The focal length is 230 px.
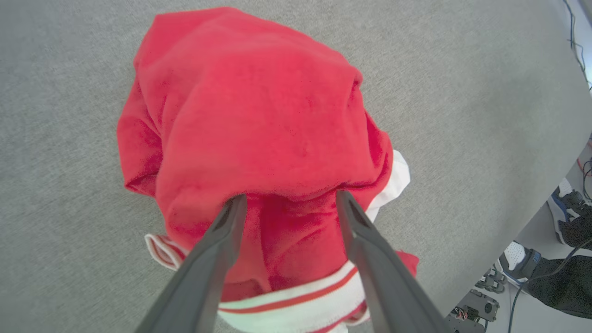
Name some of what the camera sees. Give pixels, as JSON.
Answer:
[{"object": "red cloth", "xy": [249, 107]}]

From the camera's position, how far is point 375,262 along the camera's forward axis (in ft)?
0.228

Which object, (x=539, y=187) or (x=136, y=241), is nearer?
(x=136, y=241)

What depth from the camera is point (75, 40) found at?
0.171 meters

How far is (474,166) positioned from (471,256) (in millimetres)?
101

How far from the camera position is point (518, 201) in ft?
0.910

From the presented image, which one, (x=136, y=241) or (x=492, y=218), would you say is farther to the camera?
(x=492, y=218)

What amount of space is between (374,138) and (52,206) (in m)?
0.221

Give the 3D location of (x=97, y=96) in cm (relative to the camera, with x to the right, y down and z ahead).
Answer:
(-14.8, -4.8, 16.5)

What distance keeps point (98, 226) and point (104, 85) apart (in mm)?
105

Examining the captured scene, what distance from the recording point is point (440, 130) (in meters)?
0.242

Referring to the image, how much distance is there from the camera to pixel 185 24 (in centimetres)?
14.1

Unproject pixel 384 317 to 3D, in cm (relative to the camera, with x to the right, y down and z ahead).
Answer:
(2.3, 4.0, 5.7)

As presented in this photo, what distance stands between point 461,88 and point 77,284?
0.399 m

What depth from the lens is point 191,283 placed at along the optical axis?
6.1 centimetres

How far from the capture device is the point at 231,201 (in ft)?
0.315

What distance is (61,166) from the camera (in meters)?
0.152

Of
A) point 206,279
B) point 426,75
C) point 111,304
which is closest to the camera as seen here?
point 206,279
